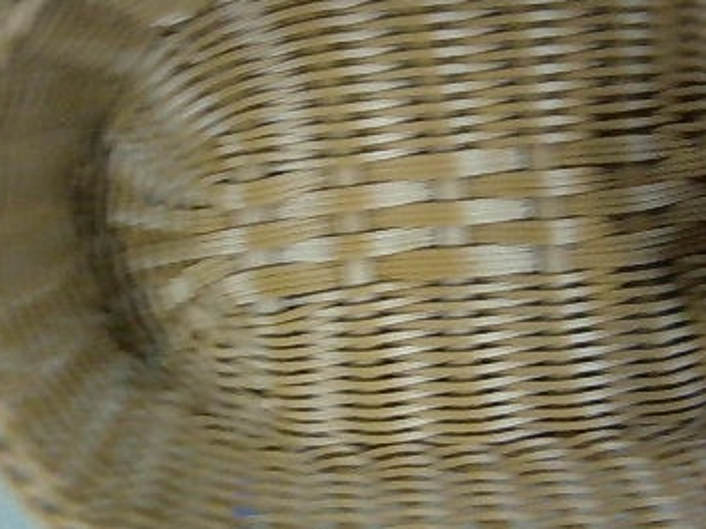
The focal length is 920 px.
Distance of pixel (486, 195) from the lens? roughly 31.6 cm
What's the depth to pixel (201, 436)? roughly 31.3 cm
Tell me how far it is between pixel (291, 426) and pixel (418, 378). roughly 4.7 cm
Compute the norm of the vector from pixel (201, 436) to pixel (468, 86). roughly 14.8 cm
What's the depth to pixel (418, 378)? roughly 32.5 cm
Measure the straight-line distance from pixel (486, 195) to pixel (440, 193). roughly 1.5 cm
At what distance from the camera does pixel (655, 510) appear? roughly 31.3 cm
